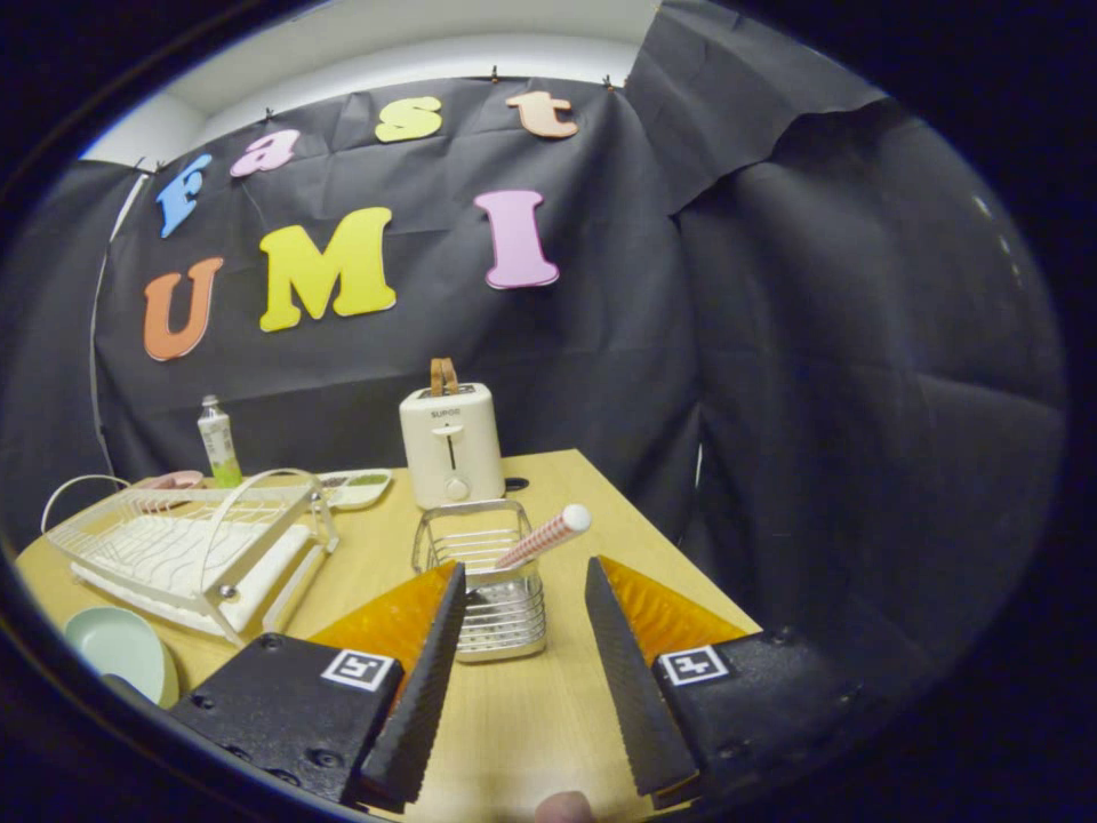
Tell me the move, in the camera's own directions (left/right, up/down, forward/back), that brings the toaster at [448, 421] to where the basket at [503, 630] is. right by 81 millimetres, down by 152 millimetres, back by 245 millimetres
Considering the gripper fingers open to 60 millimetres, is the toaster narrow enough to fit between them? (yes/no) no
